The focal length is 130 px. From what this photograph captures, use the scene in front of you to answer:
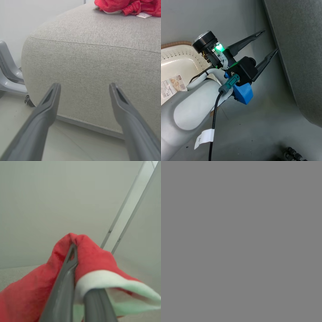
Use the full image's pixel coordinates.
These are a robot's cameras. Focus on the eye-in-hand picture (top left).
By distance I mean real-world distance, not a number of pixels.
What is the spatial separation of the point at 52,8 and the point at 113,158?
0.88 m

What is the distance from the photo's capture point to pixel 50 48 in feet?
0.92

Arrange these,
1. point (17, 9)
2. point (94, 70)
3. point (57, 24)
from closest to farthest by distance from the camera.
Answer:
point (94, 70)
point (57, 24)
point (17, 9)

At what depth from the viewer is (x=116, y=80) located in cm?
24.1

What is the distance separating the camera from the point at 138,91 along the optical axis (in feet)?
0.77

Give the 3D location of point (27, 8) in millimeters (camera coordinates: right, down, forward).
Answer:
(-262, -354, 628)

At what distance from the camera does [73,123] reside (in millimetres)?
411

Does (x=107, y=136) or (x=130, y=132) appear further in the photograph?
(x=107, y=136)

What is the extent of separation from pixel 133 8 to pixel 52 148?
46.9 centimetres

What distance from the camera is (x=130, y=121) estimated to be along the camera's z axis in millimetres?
65

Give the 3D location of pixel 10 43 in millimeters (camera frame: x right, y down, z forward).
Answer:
(-316, -169, 585)

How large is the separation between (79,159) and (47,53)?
0.33 m

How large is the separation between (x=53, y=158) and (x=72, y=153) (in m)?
0.06

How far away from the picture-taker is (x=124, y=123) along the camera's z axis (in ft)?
0.24

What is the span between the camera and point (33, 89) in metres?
0.36

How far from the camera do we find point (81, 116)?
1.119ft

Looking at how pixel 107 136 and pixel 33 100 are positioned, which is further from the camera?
pixel 107 136
